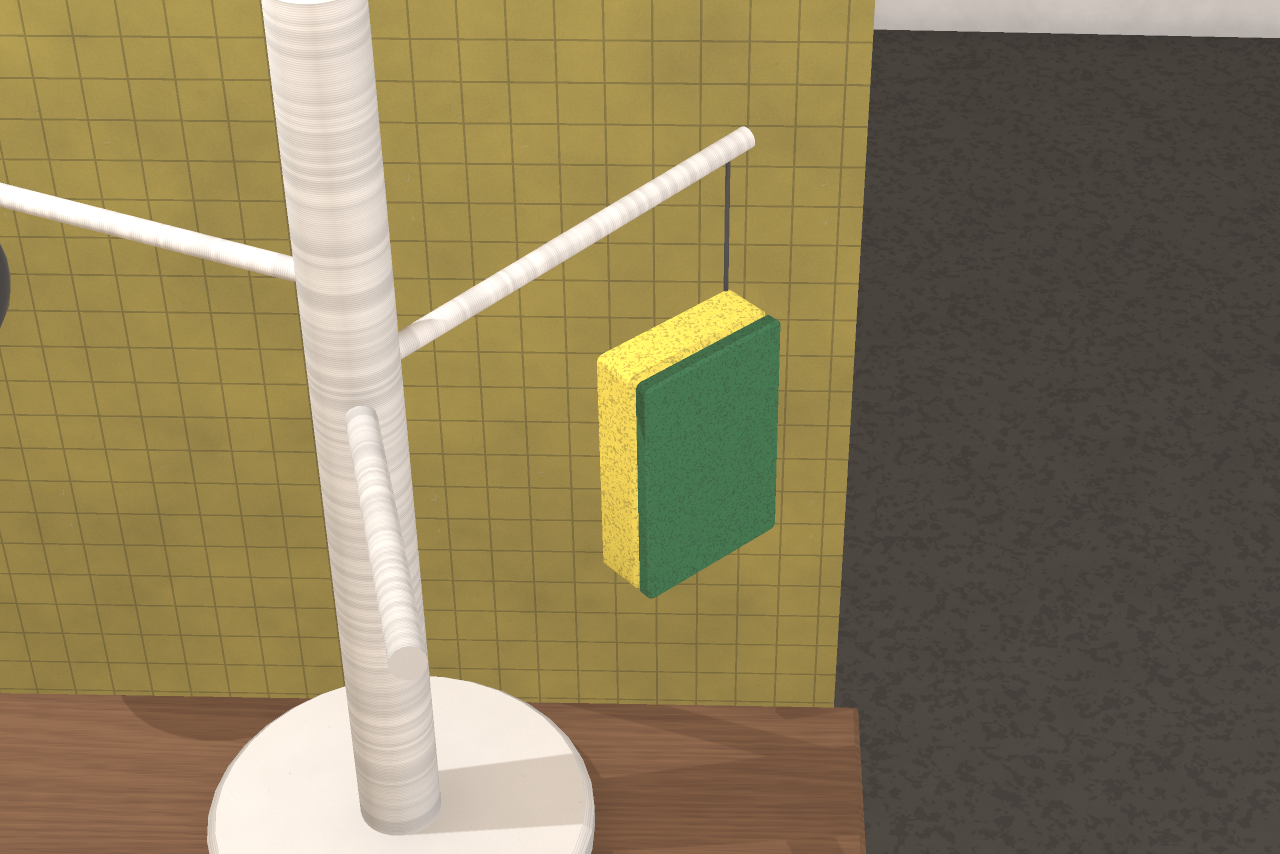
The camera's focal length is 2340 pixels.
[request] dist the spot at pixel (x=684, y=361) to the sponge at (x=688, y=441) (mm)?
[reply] 29
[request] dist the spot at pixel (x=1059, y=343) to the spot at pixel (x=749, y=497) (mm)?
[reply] 1678
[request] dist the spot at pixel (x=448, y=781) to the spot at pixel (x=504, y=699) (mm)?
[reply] 42
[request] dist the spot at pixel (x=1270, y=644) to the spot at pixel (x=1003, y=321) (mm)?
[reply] 518
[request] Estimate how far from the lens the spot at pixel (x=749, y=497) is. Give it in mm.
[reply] 777
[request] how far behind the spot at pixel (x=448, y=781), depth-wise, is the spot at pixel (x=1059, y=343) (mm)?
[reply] 1628
